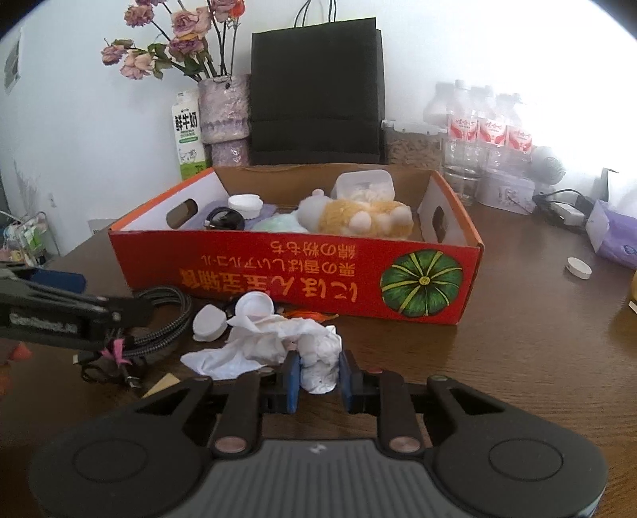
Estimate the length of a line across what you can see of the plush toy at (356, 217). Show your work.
Actual size ≈ 12.3 cm
Edge pixels: (298, 208), (413, 226)
Size in pixels = √((413 - 298)² + (226 - 208)²) = 116 px
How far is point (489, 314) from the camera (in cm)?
22.8
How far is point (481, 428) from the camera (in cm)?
5.6
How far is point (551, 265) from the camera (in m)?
0.29
